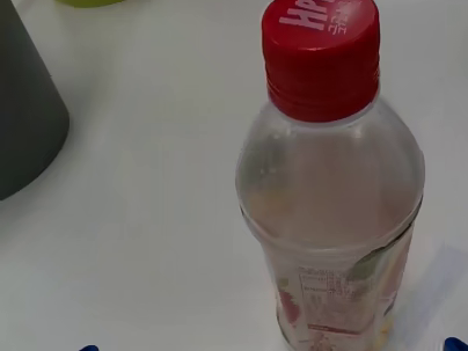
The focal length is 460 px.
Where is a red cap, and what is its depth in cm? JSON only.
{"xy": [319, 51], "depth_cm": 10.8}
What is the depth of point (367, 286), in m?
0.178
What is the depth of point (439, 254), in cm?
30.2
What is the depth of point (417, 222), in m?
0.317
